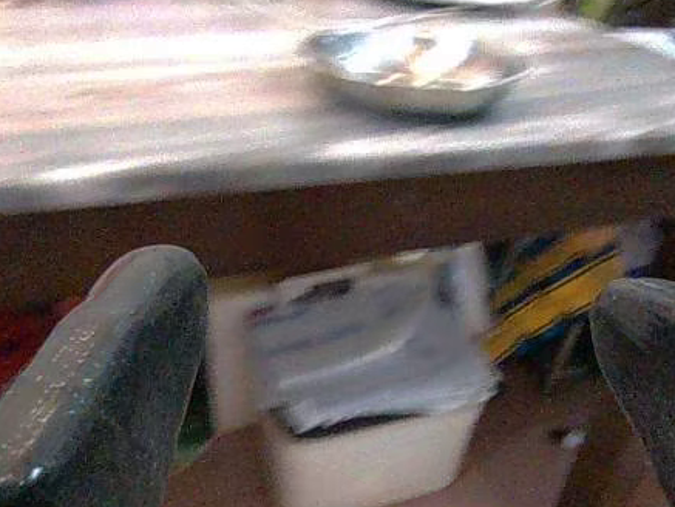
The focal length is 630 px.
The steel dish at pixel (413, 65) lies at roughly 19 inches from the camera.
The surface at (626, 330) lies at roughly 4 inches from the camera.
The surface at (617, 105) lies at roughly 18 inches from the camera.
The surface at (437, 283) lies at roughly 40 inches from the camera.
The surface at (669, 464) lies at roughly 3 inches from the camera.
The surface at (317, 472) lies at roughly 36 inches from the camera.
